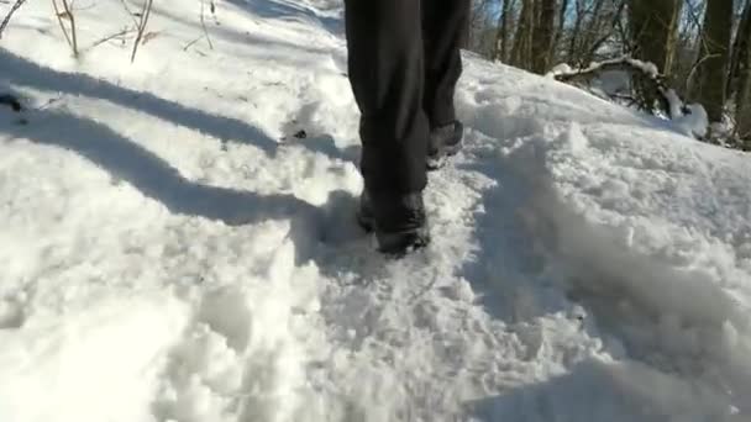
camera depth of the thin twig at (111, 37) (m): 4.92
